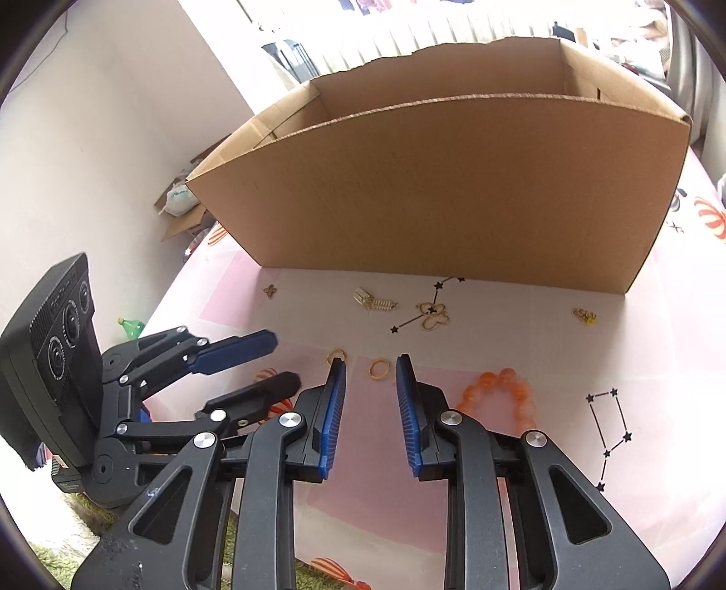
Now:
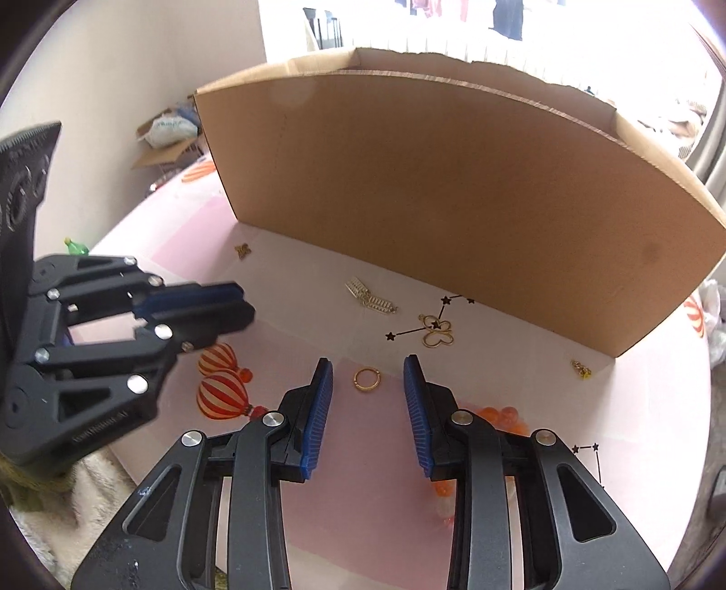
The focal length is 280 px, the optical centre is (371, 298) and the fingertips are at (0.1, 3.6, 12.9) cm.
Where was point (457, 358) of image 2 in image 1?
[454, 335]
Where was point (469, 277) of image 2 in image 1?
[456, 259]
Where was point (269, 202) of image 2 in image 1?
[278, 246]
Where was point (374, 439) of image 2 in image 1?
[389, 418]
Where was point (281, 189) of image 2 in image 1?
[281, 236]
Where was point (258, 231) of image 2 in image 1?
[279, 270]
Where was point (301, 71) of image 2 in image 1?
[269, 127]
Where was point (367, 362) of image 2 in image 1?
[378, 356]
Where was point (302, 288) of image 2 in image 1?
[320, 308]
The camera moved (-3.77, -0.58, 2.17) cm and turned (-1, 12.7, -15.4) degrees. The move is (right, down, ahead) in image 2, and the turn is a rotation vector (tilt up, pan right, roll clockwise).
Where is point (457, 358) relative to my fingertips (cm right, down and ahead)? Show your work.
Match in image 1: (454, 335)
Lens distortion: small
Without the rotation = (454, 335) rotated by (1, -12.7, 15.4) degrees = (379, 341)
Parallax in x = 379 - 457 = -78 px
Pixels from centre = 379 - 371 = 8 px
Depth = (focal length * move right - pixels from centre * move ahead) / parallax = (280 * (-3.77) - 8 * 2.17) / (-78) = (-1055.6 - 17.36) / (-78) = -1072.96 / (-78) = 13.8 cm
Right of the camera ≈ 4.5 cm
Down from the camera ≈ 3.1 cm
Offset = (right, down, depth) - fingertips = (4.5, 3.1, 13.8) - (0.1, 3.6, 12.9) = (4.4, -0.5, 0.9) cm
Is that point where the fingertips would close? maybe
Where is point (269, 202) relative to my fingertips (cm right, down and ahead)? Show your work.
Match in image 1: (278, 246)
Lens distortion: small
Without the rotation = (278, 246) rotated by (1, -12.7, 15.4) degrees = (223, 201)
Parallax in x = 223 - 269 = -46 px
Pixels from centre = 223 - 371 = -148 px
Depth = (focal length * move right - pixels from centre * move ahead) / parallax = (280 * (-3.77) - (-148) * 2.17) / (-46) = (-1055.6 - (-321.16)) / (-46) = -734.44 / (-46) = 16.0 cm
Right of the camera ≈ -6.5 cm
Down from the camera ≈ -6.1 cm
Offset = (right, down, depth) - fingertips = (-6.5, -6.1, 16.0) - (0.1, 3.6, 12.9) = (-6.6, -9.7, 3.1) cm
Is that point where the fingertips would close? no
